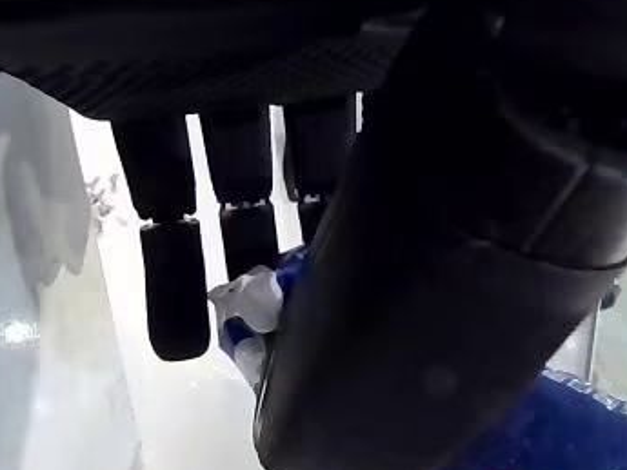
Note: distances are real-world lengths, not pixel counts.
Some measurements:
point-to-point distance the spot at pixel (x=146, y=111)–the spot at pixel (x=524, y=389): 6 centimeters.
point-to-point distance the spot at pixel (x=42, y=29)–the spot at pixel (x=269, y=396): 5 centimeters.
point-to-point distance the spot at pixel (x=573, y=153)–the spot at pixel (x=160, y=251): 10 centimeters.
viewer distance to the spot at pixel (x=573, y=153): 4 centimeters.
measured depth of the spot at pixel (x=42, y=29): 6 centimeters.
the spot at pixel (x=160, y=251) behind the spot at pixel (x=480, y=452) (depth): 4 centimeters.
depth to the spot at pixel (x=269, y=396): 8 centimeters.
